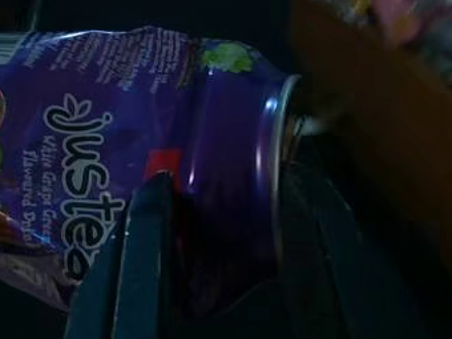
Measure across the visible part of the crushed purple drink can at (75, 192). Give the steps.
Actual size ≈ 6.3 cm
Edges: (63, 307), (92, 31)
Size in pixels = sqrt((92 - 63)^2 + (307 - 31)^2) = 278 px
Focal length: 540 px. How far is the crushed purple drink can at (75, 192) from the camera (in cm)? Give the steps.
Depth = focal length * actual size / size in pixels = 540 * 6.3 / 278 = 12.2 cm
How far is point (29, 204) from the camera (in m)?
0.110
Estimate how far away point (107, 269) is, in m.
0.078
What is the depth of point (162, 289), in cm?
7.4
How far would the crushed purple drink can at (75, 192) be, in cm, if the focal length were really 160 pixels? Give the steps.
Depth = focal length * actual size / size in pixels = 160 * 6.3 / 278 = 3.6 cm
